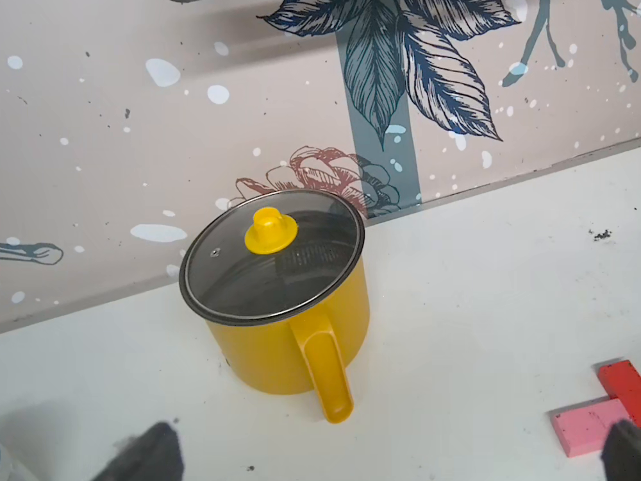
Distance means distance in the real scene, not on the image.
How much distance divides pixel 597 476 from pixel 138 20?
1.919 ft

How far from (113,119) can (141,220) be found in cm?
13.1

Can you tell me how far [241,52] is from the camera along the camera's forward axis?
50.3cm

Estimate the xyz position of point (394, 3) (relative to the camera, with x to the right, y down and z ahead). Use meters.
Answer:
(0.090, -0.269, 0.492)

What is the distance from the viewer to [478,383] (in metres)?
0.410

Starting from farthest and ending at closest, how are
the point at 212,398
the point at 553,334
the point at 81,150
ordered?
the point at 81,150 > the point at 212,398 > the point at 553,334

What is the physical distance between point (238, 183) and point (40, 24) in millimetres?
252

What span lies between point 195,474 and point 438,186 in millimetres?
454

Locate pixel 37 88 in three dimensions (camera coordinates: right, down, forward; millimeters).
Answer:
(-293, -153, 496)

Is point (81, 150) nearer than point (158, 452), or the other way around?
point (158, 452)

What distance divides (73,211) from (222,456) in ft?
1.120

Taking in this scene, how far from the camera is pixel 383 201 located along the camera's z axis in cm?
64.5

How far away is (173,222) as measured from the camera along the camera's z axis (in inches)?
24.12

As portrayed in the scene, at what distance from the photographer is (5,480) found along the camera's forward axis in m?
0.387

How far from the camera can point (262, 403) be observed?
452mm

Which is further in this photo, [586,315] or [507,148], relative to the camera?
[507,148]

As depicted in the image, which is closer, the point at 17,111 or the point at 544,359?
the point at 544,359

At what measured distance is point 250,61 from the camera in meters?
0.510

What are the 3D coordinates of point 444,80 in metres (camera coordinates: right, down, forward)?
(0.170, -0.205, 0.555)

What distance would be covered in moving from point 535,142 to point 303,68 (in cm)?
37.9

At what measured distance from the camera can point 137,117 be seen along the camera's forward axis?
52.9cm

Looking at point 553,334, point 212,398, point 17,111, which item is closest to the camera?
point 553,334

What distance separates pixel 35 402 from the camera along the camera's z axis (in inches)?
20.51
